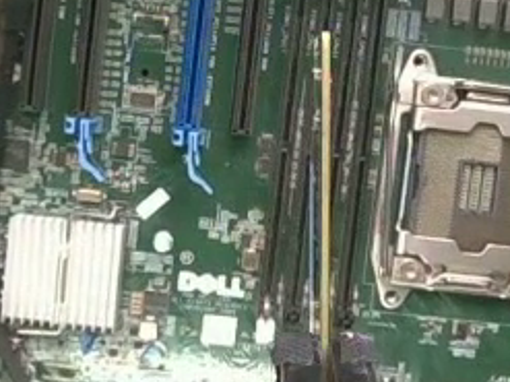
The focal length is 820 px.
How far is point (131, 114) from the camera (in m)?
0.32
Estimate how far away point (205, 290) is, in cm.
32.1
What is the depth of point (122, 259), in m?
0.32
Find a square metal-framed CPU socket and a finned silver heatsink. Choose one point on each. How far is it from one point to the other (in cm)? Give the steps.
Square metal-framed CPU socket: pixel (471, 213), depth ~ 32.1 cm
Finned silver heatsink: pixel (62, 261), depth ~ 31.4 cm
Difference across the image ~ 16.1 cm
Depth difference = 32.1 - 31.4 = 0.7 cm
Distance = sqrt(difference across the image**2 + depth difference**2) = sqrt(16.1**2 + 0.7**2) = 16.1 cm
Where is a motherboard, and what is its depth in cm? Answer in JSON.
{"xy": [444, 27], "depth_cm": 32.0}
